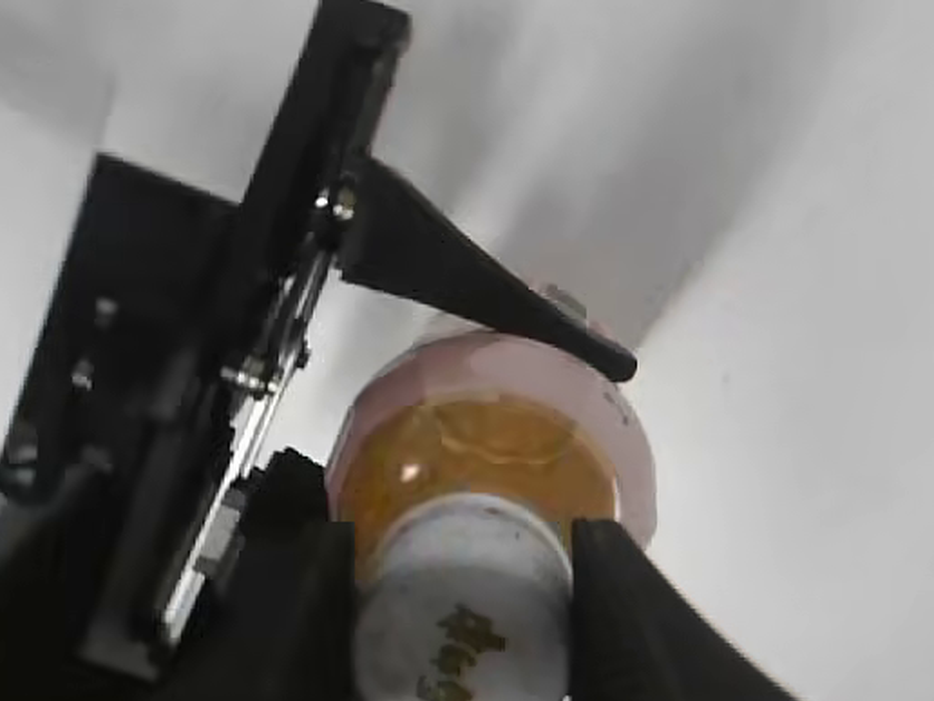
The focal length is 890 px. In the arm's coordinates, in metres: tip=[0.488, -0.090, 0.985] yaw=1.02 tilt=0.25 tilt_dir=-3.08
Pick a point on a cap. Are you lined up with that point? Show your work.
Cap: at (462, 654)
Where the gripper would land: (466, 588)
Error right in the image ≈ 0.001 m
Error up in the image ≈ 0.000 m
Image right, in the arm's axes = (cos(yaw), sin(yaw)) = (cos(1.02), sin(1.02)) = (0.523, 0.852)
Image up, in the arm's axes = (-sin(yaw), cos(yaw)) = (-0.852, 0.523)
Move = error right * image right + error up * image up = 0.001 * (0.523, 0.852) + 0.000 * (-0.852, 0.523) = (0.001, 0.001) m
Target = tip + move = (0.488, -0.090) + (0.001, 0.001) = (0.489, -0.089) m
Distance to move = sqrt(0.001^2 + 0.001^2) = 0.001 m
Lined up (within 0.02 m)? 0.001 < 0.02, so yes
